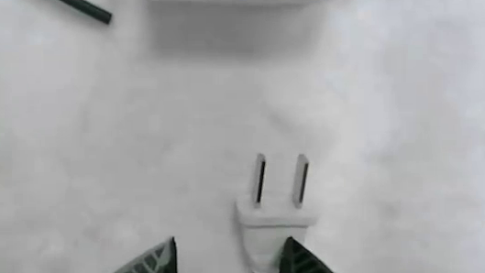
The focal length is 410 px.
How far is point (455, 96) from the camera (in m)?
0.12
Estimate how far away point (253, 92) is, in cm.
12.5
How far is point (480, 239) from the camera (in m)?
0.14
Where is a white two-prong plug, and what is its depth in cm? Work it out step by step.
Location: (270, 217)
Endpoints: (242, 235), (308, 227)
Size in pixels = sqrt((308 - 242)**2 + (235 - 227)**2) = 66 px
Actual size ~ 2.2 cm
Distance from the camera = focal length * actual size / size in pixels = 410 * 2.2 / 66 = 13.7 cm
